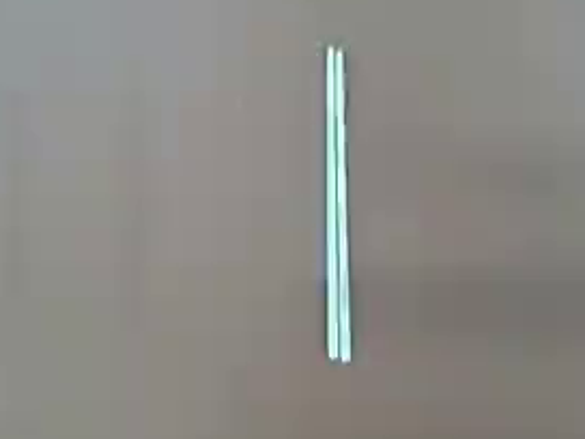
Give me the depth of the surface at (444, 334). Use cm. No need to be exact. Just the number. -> 62
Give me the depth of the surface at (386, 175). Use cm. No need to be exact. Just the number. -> 61
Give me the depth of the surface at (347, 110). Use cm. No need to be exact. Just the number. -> 60
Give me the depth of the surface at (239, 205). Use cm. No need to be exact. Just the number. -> 61
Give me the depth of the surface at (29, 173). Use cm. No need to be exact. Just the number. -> 60
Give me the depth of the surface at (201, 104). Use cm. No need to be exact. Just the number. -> 60
